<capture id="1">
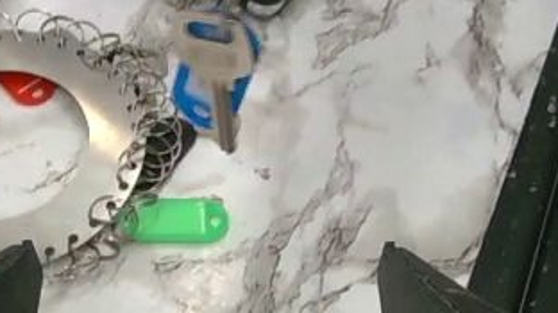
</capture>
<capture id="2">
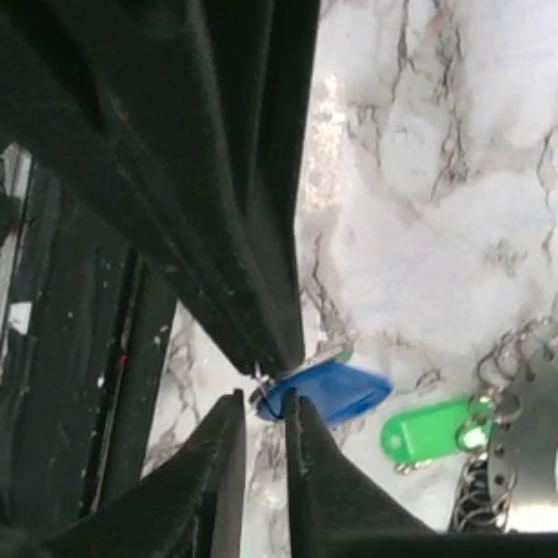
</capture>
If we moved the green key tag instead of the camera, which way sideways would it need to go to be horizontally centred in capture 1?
right
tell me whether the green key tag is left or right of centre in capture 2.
right
